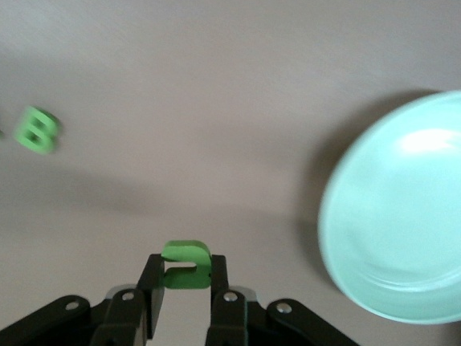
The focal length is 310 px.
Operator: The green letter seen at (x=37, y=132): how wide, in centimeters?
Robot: A gripper closing on the green letter seen at (x=37, y=132) needs an opening of about 2.8 centimeters.
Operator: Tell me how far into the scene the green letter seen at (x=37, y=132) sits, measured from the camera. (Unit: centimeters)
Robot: The distance from the camera to the green letter seen at (x=37, y=132) is 23.3 centimeters.
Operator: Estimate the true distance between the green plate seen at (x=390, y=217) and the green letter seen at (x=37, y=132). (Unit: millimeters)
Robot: Going straight from the green plate seen at (x=390, y=217) to the green letter seen at (x=37, y=132) covers 294 millimeters.
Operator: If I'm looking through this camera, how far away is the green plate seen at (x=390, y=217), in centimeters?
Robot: The green plate seen at (x=390, y=217) appears at a camera distance of 26.3 centimeters.
